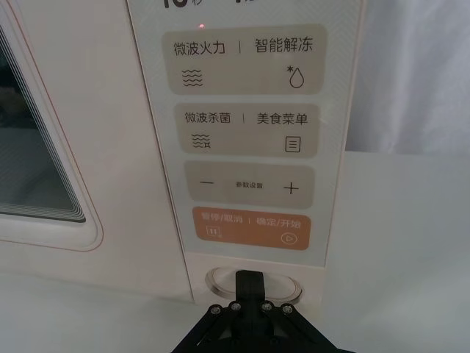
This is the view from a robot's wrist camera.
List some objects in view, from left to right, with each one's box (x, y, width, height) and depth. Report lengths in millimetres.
1. white microwave oven: [0, 0, 364, 305], 131 mm
2. white curtain: [347, 0, 123, 156], 402 mm

